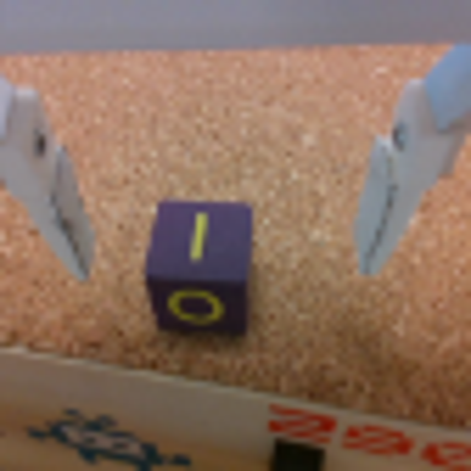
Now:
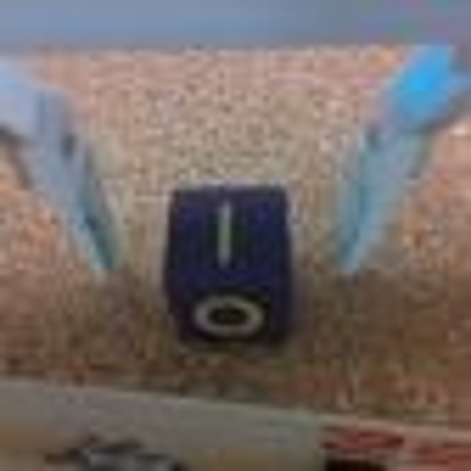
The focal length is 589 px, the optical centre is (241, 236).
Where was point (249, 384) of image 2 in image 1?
[209, 365]
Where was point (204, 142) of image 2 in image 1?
[194, 162]
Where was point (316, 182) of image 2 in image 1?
[285, 204]
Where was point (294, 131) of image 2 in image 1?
[271, 160]
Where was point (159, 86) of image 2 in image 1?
[159, 112]
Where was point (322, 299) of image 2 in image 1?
[278, 301]
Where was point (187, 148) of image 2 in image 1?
[178, 166]
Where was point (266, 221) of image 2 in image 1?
[232, 229]
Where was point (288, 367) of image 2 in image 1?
[243, 354]
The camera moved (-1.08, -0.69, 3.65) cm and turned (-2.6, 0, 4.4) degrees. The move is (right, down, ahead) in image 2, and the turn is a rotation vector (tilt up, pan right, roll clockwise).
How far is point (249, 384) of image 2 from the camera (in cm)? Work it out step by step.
Same point in image 1: (209, 365)
Lens distortion: small
Corrected for the turn = (209, 365) rotated by (2.6, 0, -4.4) degrees = (218, 339)
Disparity in y = 339 - 384 = -45 px
Pixels from centre = 339 - 236 = 103 px
Depth = (focal length × move down - pixels from centre × move ahead) / disparity = (589 × (-0.69) - 103 × 3.65) / (-45) = (-406.41 - 375.95) / (-45) = -782.36 / (-45) = 17.4 cm
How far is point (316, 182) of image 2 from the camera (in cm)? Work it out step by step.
Same point in image 1: (285, 204)
Lens distortion: small
Corrected for the turn = (285, 204) rotated by (2.6, 0, -4.4) degrees = (282, 174)
Disparity in x = 282 - 316 = -34 px
Pixels from centre = 282 - 241 = 41 px
Depth = (focal length × move right - pixels from centre × move ahead) / disparity = (589 × (-1.08) - 41 × 3.65) / (-34) = (-636.12 - 149.65) / (-34) = -785.77 / (-34) = 23.1 cm
